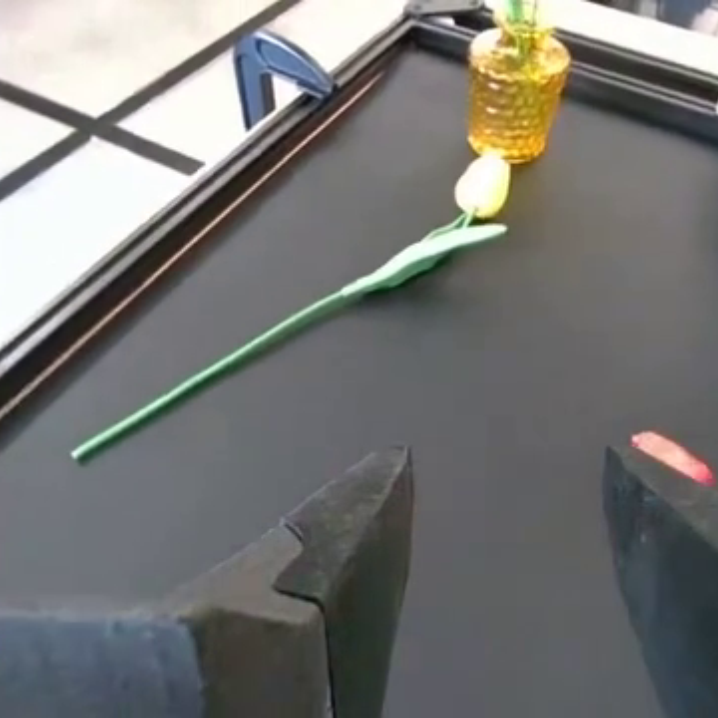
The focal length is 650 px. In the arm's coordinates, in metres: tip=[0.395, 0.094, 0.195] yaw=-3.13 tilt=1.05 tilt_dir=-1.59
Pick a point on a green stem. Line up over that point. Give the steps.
Green stem: at (336, 300)
Where the gripper would land: below the image
Gap right in the image: about -0.075 m
Gap up in the image: about 0.229 m
Image right, in the arm's axes = (cos(yaw), sin(yaw)) = (cos(-3.13), sin(-3.13)) = (-1.000, -0.012)
Image up, in the arm's axes = (-sin(yaw), cos(yaw)) = (0.012, -1.000)
Move = gap right * image right + gap up * image up = -0.075 * (-1.000, -0.012) + 0.229 * (0.012, -1.000) = (0.078, -0.228) m
New position = tip + move = (0.395, 0.094) + (0.078, -0.228) = (0.473, -0.134) m
Distance to move = sqrt(0.078^2 + (-0.228)^2) = 0.241 m
Lined up before moving (within 0.02 m)? 0.241 >= 0.02, so no
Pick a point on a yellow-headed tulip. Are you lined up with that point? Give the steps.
Yellow-headed tulip: at (481, 190)
Where the gripper would land: below the image
Gap right in the image: about 0.014 m
Gap up in the image: about 0.316 m
Image right, in the arm's axes = (cos(yaw), sin(yaw)) = (cos(-3.13), sin(-3.13)) = (-1.000, -0.012)
Image up, in the arm's axes = (-sin(yaw), cos(yaw)) = (0.012, -1.000)
Move = gap right * image right + gap up * image up = 0.014 * (-1.000, -0.012) + 0.316 * (0.012, -1.000) = (-0.010, -0.316) m
New position = tip + move = (0.395, 0.094) + (-0.010, -0.316) = (0.385, -0.222) m
Distance to move = sqrt((-0.010)^2 + (-0.316)^2) = 0.316 m
Lined up (within 0.02 m)? 0.316 >= 0.02, so no
